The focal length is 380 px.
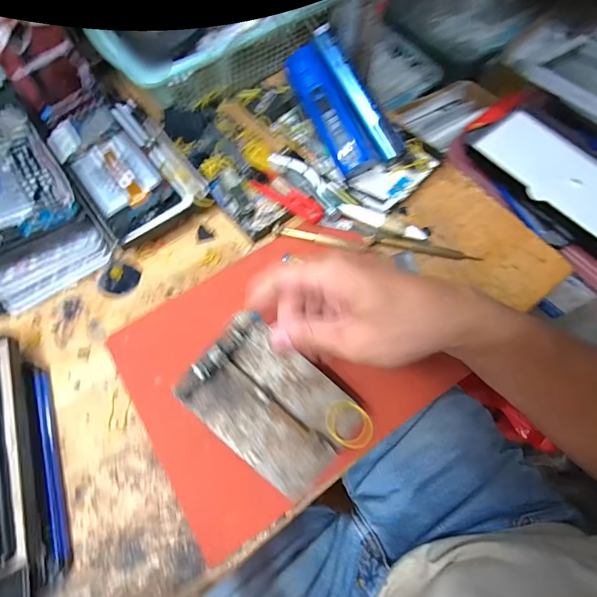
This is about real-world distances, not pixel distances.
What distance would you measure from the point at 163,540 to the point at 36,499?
3.76 inches

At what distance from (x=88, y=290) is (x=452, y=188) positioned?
37.7cm

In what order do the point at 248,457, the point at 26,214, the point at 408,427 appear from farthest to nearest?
the point at 408,427
the point at 26,214
the point at 248,457

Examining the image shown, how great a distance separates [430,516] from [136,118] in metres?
0.538

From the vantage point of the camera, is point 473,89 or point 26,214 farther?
point 473,89

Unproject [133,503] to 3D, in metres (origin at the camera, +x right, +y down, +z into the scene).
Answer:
(-0.127, 0.157, 0.293)

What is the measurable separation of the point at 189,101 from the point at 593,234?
431mm

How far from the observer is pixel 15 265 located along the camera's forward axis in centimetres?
32.1

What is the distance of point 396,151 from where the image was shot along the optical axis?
386mm

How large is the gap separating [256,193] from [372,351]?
234 millimetres

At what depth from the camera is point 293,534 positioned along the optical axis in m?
0.461

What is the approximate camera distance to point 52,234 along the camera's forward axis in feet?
1.087

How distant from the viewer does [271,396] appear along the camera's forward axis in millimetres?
272

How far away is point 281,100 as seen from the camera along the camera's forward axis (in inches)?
17.32

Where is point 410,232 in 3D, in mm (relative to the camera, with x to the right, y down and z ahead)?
(107, -63, 366)

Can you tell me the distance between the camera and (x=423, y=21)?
0.612 meters

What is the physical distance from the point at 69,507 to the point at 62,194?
0.862 feet

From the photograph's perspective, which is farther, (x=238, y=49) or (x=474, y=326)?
(x=238, y=49)

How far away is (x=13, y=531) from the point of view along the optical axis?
0.266 metres

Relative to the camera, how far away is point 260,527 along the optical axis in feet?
0.949

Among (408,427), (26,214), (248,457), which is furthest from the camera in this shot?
(408,427)

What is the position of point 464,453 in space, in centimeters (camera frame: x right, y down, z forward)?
(19.3, 18.1, 44.6)

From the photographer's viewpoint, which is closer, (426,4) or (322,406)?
(322,406)
